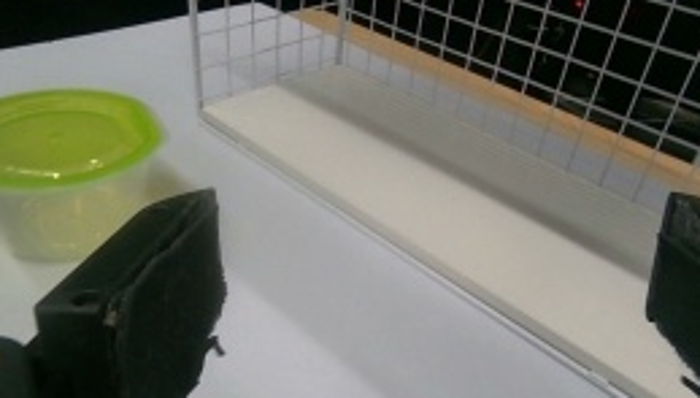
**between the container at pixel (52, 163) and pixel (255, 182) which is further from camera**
Pixel (255, 182)

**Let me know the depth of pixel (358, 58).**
60.0 cm

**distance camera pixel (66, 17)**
73.4 cm

